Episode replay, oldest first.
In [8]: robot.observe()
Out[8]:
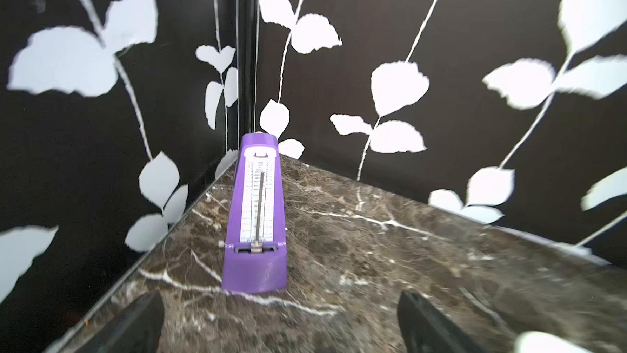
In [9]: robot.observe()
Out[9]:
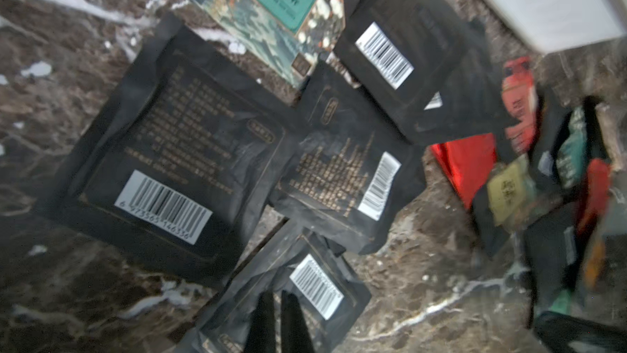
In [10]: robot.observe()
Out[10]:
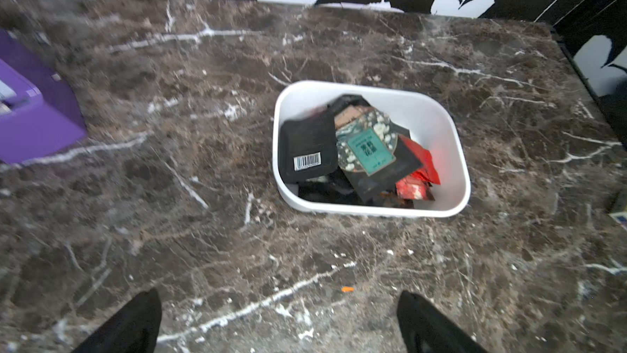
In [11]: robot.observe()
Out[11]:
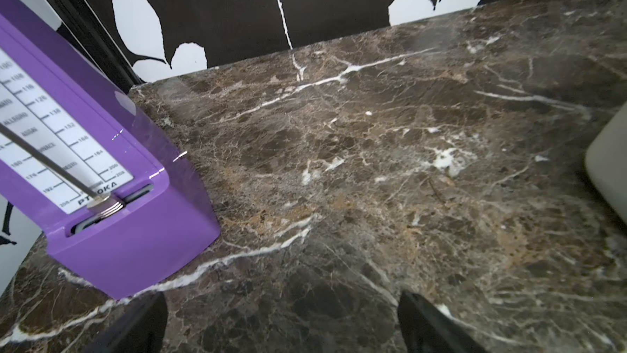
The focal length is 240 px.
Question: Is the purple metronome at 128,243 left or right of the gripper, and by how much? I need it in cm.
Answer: 10.7 left

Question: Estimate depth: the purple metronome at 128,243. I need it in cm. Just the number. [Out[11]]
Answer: 16.3

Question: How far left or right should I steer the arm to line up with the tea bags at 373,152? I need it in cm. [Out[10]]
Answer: 10.9 right

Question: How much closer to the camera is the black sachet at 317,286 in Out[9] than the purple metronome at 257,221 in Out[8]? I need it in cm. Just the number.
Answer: 15.1

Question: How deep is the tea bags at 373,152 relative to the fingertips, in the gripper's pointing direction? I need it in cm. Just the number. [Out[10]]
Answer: 20.4

